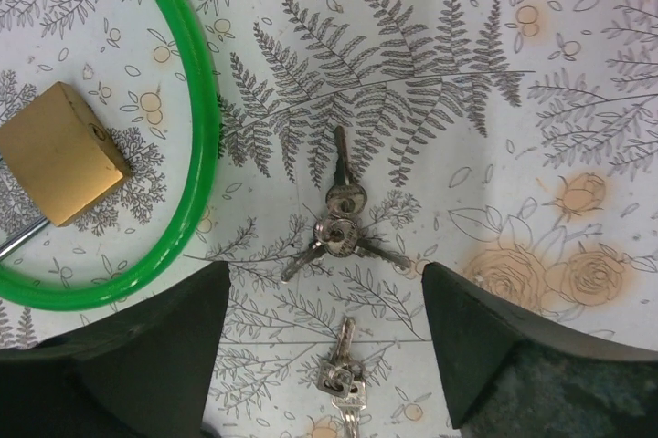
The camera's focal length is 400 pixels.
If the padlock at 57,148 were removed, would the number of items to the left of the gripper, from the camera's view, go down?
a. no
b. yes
b
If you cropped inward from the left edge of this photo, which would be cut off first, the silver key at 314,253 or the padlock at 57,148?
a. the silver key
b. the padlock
b
